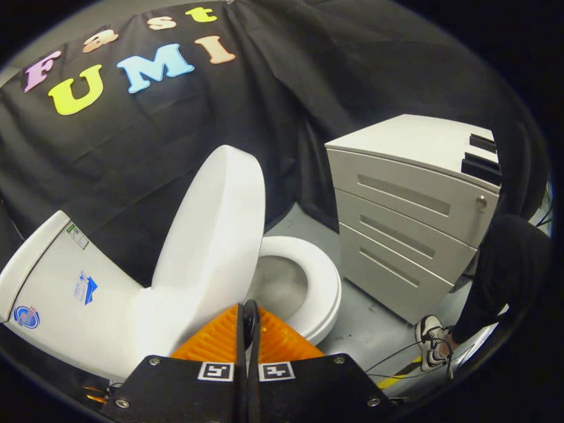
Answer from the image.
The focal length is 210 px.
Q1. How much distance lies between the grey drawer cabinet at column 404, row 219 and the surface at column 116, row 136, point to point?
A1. around 108.5 cm

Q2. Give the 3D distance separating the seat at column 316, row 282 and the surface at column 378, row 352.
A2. around 41.5 cm

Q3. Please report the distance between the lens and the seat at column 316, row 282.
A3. around 33.4 cm

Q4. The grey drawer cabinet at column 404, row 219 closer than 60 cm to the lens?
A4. yes

